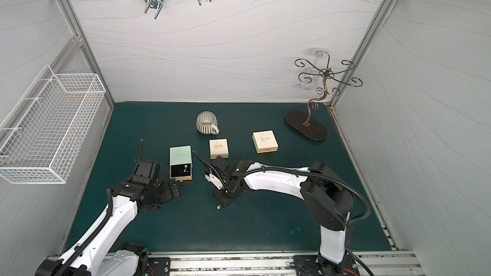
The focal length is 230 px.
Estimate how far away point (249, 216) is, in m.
0.867
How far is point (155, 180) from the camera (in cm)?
68.5
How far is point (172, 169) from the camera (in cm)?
96.3
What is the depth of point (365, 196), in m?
0.934
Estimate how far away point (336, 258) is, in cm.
62.3
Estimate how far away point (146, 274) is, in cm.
72.8
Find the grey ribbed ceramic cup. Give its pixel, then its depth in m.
(205, 119), 1.058 m
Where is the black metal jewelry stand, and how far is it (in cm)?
(300, 121), 113.6 cm
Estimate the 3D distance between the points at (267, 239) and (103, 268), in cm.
53.1
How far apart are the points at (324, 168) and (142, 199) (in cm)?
44.5
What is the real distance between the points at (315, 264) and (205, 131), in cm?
64.9
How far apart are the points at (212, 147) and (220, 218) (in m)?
0.296
